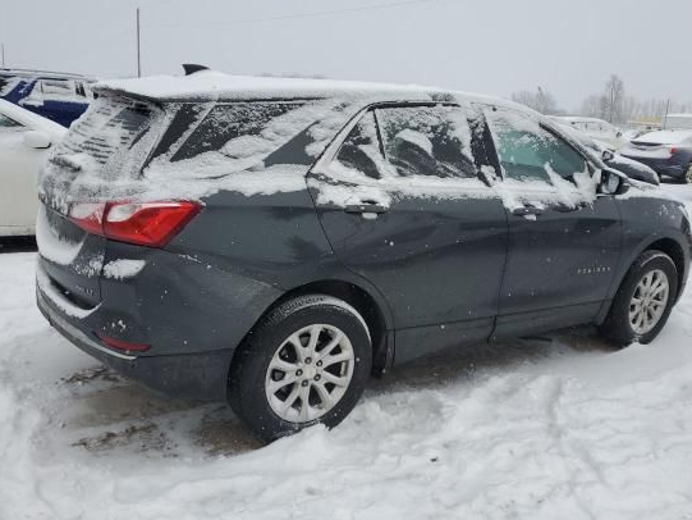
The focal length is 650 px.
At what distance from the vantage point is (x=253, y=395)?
293cm

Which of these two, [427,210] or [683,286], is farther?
[683,286]

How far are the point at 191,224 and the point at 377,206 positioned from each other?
88cm

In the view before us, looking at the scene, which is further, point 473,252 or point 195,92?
point 473,252

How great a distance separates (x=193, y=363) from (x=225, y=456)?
1.79ft

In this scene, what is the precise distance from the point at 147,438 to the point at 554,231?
246 cm

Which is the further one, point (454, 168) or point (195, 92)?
point (454, 168)

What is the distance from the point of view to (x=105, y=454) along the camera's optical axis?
301cm

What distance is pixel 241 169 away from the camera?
2.84 metres

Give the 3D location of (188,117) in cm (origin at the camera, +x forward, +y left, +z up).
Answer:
(279, 67, 61)

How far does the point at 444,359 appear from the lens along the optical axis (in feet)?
14.1

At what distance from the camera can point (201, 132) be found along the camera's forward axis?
2805 mm

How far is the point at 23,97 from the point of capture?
1100 centimetres

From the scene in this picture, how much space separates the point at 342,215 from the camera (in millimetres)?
2987

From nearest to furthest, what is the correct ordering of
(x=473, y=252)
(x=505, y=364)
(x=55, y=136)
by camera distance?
(x=473, y=252)
(x=505, y=364)
(x=55, y=136)

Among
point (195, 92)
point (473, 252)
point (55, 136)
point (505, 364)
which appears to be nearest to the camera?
point (195, 92)

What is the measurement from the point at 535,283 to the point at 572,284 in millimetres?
358

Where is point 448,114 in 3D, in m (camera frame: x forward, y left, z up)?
(3.51, -0.55, 0.78)

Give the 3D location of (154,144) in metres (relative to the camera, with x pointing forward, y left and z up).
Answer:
(2.74, 0.80, 0.48)

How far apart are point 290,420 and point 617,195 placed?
2.55 m

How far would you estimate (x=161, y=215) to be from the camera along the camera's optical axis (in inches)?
103

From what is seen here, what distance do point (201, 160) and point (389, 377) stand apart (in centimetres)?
186

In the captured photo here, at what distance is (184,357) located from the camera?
2.77 metres
